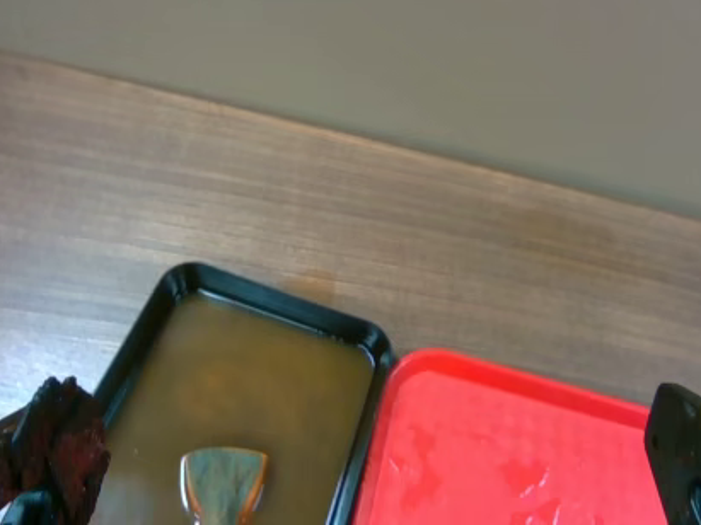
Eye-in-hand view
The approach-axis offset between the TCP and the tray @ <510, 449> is 23.9 centimetres.
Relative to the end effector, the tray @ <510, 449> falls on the right.
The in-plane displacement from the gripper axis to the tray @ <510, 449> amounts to 10.8 centimetres to the right and 28.0 centimetres down.
